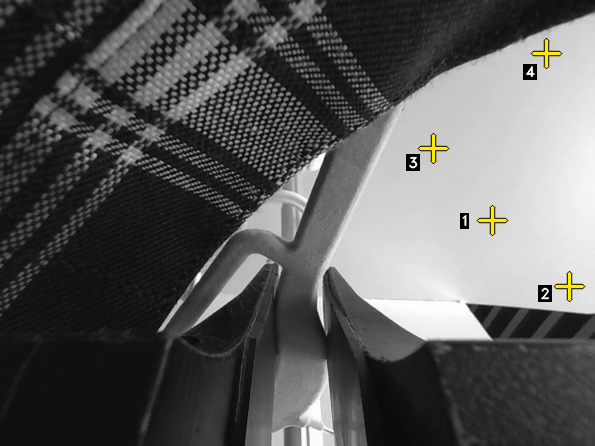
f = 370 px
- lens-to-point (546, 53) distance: 374 mm
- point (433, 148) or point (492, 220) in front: point (433, 148)
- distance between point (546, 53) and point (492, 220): 226 mm
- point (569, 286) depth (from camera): 638 mm
